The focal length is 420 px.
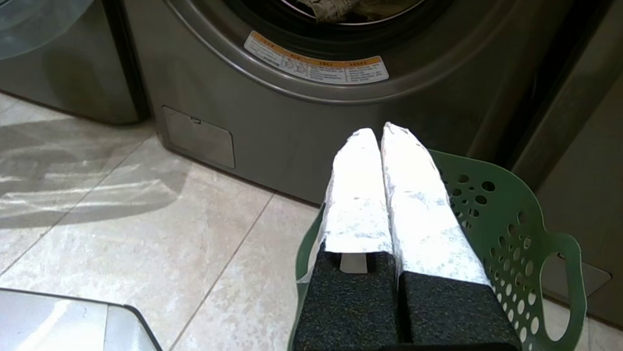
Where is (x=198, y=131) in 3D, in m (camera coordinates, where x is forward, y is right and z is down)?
(0.887, -0.231, -0.092)

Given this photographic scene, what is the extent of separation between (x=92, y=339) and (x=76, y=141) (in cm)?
65.3

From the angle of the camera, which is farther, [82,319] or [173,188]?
[173,188]

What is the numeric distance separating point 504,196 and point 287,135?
39.4cm

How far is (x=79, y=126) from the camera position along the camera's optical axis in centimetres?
103.5

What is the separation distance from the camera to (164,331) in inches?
29.36

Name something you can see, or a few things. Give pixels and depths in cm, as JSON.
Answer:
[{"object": "basket", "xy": [512, 234], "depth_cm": 60.3}]

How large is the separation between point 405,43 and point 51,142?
2.724 feet

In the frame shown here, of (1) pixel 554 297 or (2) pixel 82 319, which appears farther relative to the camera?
(1) pixel 554 297

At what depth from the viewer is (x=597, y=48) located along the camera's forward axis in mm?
472

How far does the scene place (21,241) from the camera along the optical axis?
0.837 m

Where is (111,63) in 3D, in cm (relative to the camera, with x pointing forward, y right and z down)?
(89.4, -41.3, -23.3)

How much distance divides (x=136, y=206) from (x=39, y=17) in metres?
0.395

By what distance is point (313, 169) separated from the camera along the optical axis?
833 millimetres

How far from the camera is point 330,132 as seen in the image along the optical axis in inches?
29.27

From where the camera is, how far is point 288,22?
711 mm

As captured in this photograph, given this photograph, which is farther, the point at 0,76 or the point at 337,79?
the point at 0,76

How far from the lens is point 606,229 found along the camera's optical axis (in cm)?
62.8
